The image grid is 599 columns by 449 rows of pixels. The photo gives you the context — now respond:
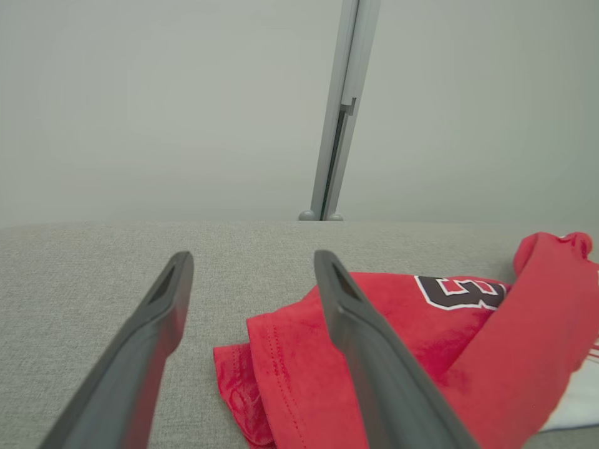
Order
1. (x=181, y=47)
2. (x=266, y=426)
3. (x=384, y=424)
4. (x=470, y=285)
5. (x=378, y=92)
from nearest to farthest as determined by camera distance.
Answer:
1. (x=384, y=424)
2. (x=266, y=426)
3. (x=470, y=285)
4. (x=181, y=47)
5. (x=378, y=92)

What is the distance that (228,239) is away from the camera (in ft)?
1.200

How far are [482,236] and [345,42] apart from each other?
44.3 cm

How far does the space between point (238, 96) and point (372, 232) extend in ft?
1.333

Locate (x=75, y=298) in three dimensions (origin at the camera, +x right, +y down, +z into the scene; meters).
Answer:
(-0.194, 0.064, 0.238)

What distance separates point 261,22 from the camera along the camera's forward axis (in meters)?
0.577

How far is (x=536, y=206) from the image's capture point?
870 millimetres

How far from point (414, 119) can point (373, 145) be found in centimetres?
10.0

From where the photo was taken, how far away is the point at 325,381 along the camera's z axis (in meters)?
0.179

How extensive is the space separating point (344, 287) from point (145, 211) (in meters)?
0.720

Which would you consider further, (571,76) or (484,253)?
(571,76)

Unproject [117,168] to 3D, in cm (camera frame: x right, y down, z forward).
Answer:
(-40.5, -12.8, 63.9)

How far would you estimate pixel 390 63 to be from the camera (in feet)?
2.104

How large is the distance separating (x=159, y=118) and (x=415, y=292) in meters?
0.596

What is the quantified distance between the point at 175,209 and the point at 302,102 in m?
0.379

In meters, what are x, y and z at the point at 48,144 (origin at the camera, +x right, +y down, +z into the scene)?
(-0.533, -0.173, 0.587)

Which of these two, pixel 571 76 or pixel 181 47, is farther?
pixel 571 76

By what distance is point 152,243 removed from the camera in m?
0.337

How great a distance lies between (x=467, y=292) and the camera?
251 millimetres

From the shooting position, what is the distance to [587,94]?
74.3cm

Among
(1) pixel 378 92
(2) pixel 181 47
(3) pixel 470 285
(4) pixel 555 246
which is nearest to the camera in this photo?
(3) pixel 470 285

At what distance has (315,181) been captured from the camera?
0.748 metres

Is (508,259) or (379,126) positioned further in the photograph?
(379,126)
